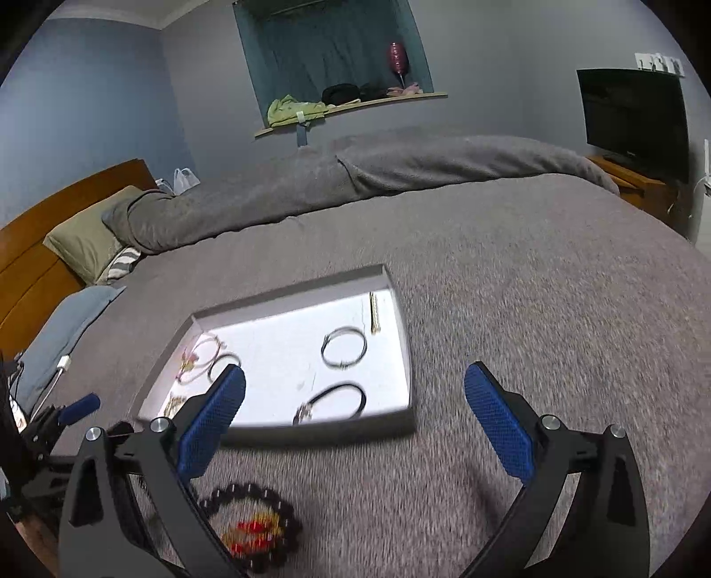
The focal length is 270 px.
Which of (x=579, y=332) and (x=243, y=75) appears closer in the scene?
(x=579, y=332)

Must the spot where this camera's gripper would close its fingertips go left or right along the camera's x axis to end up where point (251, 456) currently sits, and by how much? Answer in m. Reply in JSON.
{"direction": "left", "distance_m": 0.083}

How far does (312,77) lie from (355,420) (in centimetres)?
294.2

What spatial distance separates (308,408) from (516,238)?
0.357 meters

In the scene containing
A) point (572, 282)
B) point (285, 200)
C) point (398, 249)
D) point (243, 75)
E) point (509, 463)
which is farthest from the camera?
point (243, 75)

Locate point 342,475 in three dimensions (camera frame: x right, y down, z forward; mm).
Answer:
(-7, 125, 156)

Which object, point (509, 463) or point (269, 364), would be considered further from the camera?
point (269, 364)

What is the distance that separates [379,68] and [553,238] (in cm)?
271.9

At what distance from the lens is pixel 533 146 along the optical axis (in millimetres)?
562

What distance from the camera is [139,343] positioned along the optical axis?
38.6 cm

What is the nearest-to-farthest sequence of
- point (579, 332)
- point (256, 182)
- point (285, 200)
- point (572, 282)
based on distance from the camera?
point (579, 332)
point (572, 282)
point (285, 200)
point (256, 182)

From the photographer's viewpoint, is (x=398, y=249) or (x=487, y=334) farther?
(x=398, y=249)

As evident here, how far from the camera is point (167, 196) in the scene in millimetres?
1140

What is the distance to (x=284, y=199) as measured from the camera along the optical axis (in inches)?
28.47

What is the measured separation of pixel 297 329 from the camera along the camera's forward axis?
312 millimetres

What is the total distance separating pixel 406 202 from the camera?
583 millimetres

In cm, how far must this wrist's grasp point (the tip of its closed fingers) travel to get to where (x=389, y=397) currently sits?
9.3

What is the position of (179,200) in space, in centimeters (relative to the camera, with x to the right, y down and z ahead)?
(-80.2, -42.3, 104.0)

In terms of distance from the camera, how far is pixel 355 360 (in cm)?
24.5

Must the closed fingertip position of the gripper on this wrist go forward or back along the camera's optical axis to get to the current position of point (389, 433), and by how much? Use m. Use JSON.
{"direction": "forward", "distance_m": 0.042}

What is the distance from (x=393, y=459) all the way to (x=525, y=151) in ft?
2.531

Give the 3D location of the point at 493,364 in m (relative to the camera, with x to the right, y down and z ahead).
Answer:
(0.115, 0.059, 0.196)

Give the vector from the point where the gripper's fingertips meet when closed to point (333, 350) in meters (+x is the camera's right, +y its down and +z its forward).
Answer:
(-0.019, 0.021, 0.137)

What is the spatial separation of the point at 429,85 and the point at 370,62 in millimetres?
800

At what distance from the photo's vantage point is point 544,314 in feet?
0.718

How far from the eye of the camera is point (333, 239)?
51.3 cm

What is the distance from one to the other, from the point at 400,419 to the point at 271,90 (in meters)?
2.658
